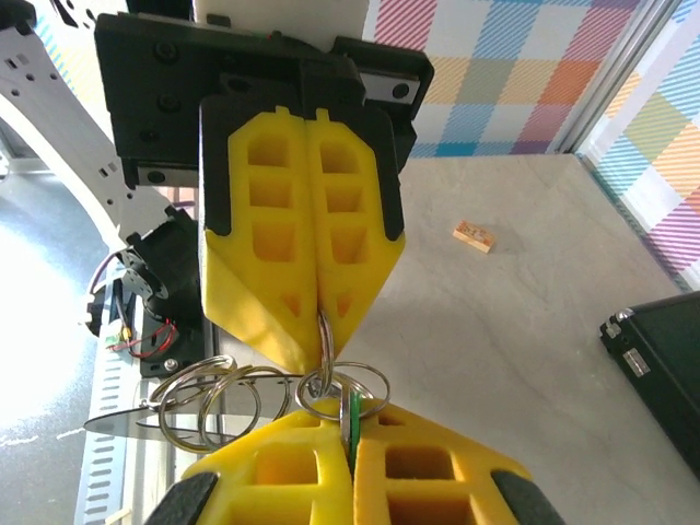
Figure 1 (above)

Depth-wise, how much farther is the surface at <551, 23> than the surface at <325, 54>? 564mm
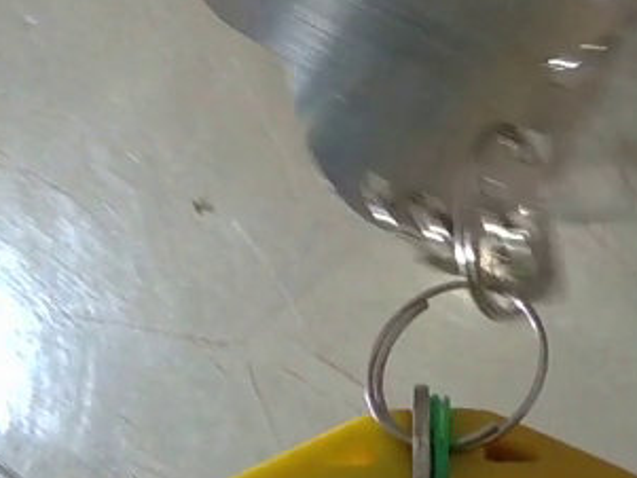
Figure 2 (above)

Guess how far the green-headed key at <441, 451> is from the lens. 81mm
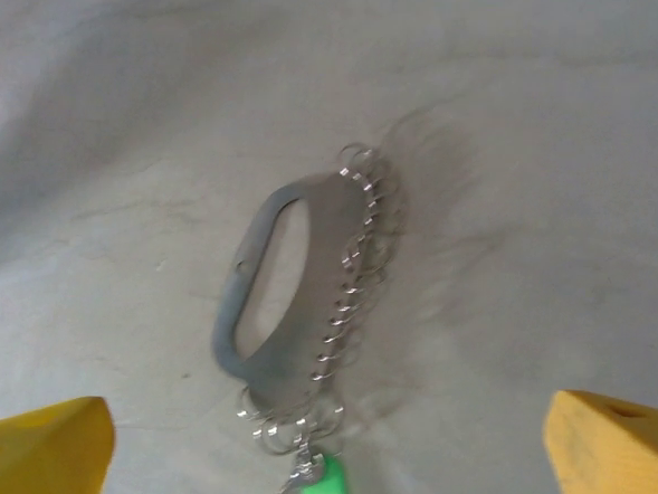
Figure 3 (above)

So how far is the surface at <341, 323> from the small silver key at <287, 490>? 91mm
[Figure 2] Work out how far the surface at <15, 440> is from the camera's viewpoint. 236mm
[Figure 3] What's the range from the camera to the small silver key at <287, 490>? 224mm
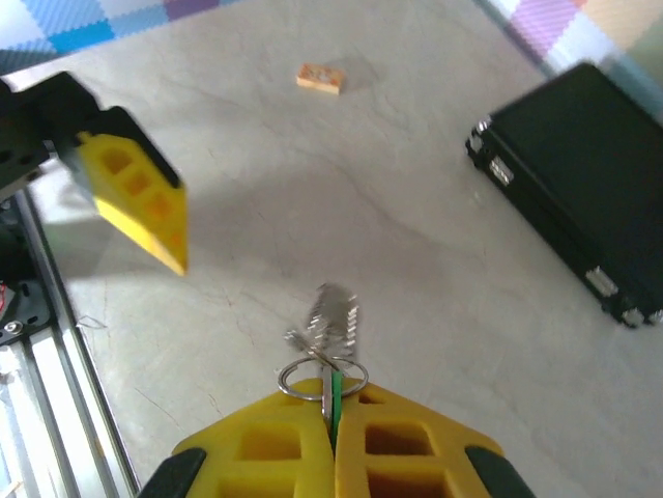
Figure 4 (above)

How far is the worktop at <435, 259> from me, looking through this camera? 489mm
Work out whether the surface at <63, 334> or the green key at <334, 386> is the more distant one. the surface at <63, 334>
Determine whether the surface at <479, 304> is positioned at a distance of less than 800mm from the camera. yes
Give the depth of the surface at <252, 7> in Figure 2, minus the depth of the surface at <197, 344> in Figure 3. -121mm
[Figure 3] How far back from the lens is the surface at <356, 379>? 234mm
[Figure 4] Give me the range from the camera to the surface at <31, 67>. 547mm
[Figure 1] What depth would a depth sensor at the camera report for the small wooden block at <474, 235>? 671mm
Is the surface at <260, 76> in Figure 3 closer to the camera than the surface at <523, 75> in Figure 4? yes
